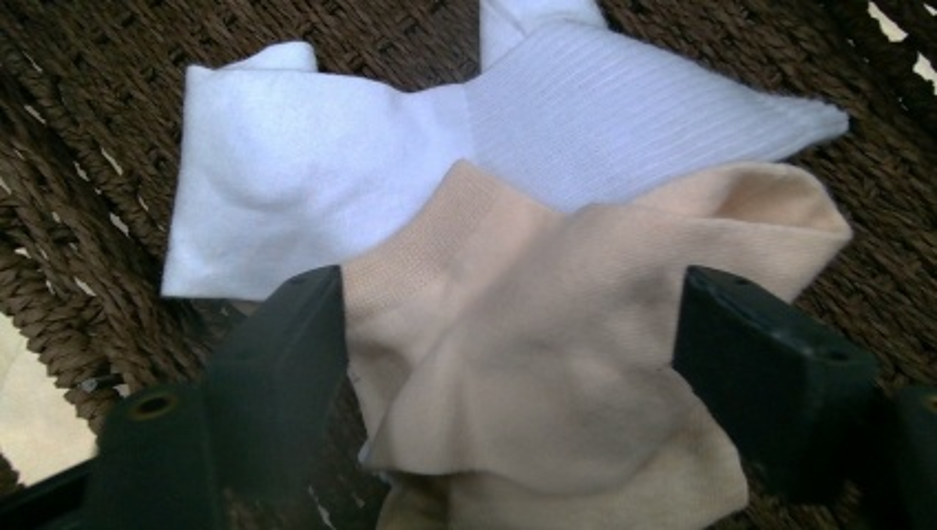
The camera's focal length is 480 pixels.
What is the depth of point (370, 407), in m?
0.16
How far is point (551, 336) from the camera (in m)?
0.12
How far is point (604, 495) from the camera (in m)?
0.13
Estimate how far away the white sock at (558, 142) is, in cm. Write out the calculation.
True span ~ 19.6 cm
Opposite edges: (180, 189), (834, 109)
Span in pixels = sqrt((834 - 180)**2 + (189 - 109)**2) = 659 px
Distance = focal length * true span / span in pixels = 480 * 19.6 / 659 = 14.3 cm
